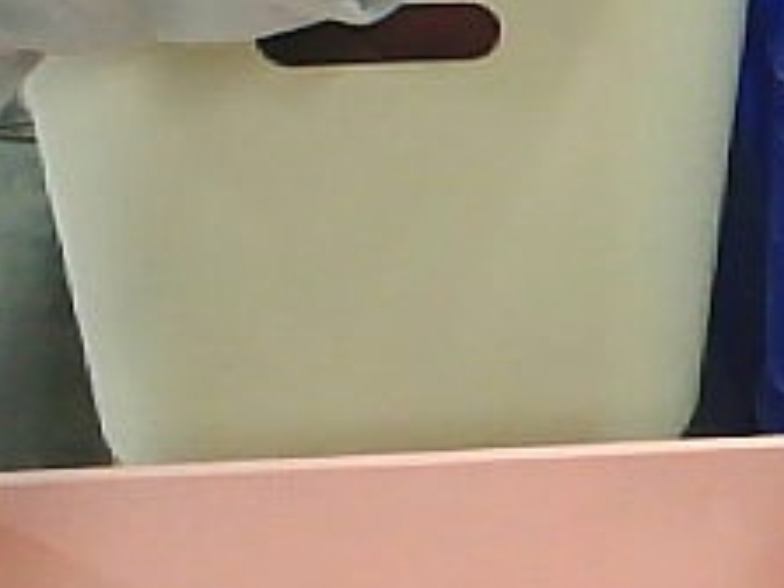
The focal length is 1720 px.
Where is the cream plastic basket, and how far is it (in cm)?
(530, 239), 58.6 cm
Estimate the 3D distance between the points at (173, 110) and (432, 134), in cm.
8.3
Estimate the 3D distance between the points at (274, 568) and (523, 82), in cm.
16.9
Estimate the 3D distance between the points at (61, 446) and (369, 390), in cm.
14.8
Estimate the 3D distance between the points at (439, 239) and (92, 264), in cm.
12.1
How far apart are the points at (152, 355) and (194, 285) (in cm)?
3.6
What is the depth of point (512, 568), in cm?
52.3
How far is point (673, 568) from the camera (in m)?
0.53
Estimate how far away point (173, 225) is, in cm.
57.2
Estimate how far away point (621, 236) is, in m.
0.59
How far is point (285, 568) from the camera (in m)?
0.52
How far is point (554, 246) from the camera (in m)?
0.59
